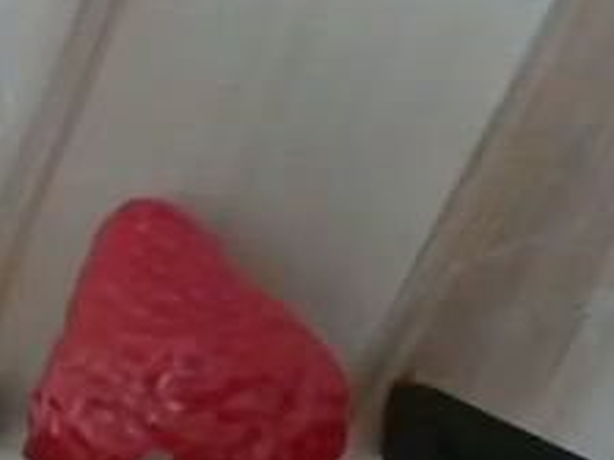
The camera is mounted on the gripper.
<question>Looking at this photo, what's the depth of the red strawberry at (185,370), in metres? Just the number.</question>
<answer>0.086</answer>
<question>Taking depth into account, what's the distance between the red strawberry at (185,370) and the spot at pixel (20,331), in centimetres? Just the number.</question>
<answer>2.7</answer>
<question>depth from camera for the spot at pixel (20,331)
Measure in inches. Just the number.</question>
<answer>4.0</answer>
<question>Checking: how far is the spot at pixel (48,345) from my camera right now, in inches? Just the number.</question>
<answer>4.0</answer>
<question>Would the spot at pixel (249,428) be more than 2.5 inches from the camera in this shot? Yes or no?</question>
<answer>Yes</answer>
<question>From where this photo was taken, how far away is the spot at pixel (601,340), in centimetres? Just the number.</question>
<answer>11.3</answer>
